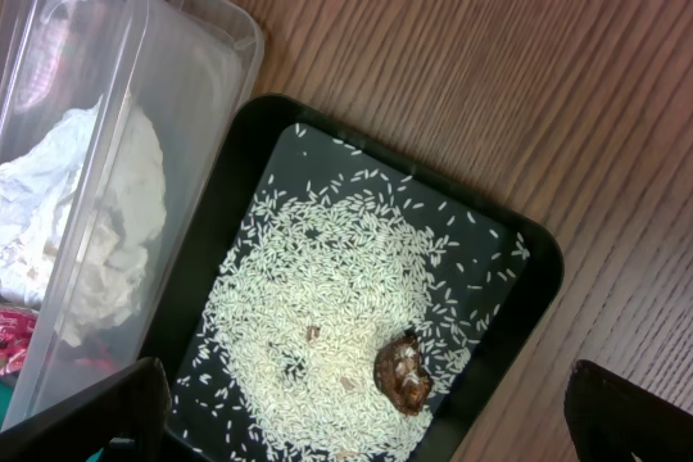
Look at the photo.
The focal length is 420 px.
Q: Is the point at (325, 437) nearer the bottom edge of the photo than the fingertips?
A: Yes
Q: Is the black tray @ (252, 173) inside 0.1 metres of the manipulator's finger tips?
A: No
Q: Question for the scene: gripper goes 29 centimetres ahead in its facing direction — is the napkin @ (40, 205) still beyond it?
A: No
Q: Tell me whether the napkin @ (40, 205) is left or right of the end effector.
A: Left
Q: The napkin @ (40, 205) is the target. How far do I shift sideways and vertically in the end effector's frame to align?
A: 0.228 metres to the left; 0.033 metres down
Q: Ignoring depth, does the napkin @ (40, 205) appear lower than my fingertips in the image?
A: No
